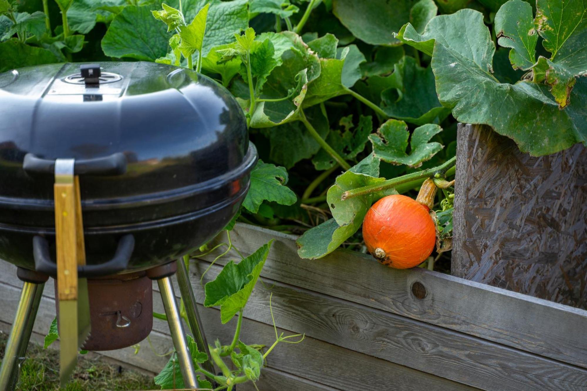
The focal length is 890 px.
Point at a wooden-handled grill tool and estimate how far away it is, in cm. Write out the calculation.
Position in the image: (69, 266)
Edges: (64, 384), (65, 159)
Apparent size = sqrt((65 - 64)^2 + (384 - 159)^2) = 225 px
Actual size ≈ 38.1 cm
Depth = focal length * actual size / apparent size = 890 * 38.1 / 225 = 150.7 cm
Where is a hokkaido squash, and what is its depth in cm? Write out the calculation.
Position in the image: (401, 228)
Edges: (380, 261), (432, 181)
Apparent size = sqrt((432 - 380)^2 + (261 - 181)^2) = 95 px
Actual size ≈ 21.4 cm
Depth = focal length * actual size / apparent size = 890 * 21.4 / 95 = 200.5 cm
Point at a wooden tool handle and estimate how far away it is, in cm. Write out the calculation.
Position in the image: (66, 241)
Edges: (64, 184), (67, 299)
Apparent size = sqrt((67 - 64)^2 + (299 - 184)^2) = 115 px
Actual size ≈ 19.4 cm
Depth = focal length * actual size / apparent size = 890 * 19.4 / 115 = 150.1 cm
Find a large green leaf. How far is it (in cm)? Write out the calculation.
Position in the image: (341, 211)
Edges: (308, 258), (378, 158)
Apparent size = sqrt((378 - 308)^2 + (258 - 158)^2) = 122 px
Actual size ≈ 28.2 cm
Depth = focal length * actual size / apparent size = 890 * 28.2 / 122 = 205.7 cm
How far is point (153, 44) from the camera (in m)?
2.27
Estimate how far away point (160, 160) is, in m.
1.56
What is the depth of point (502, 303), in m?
1.95
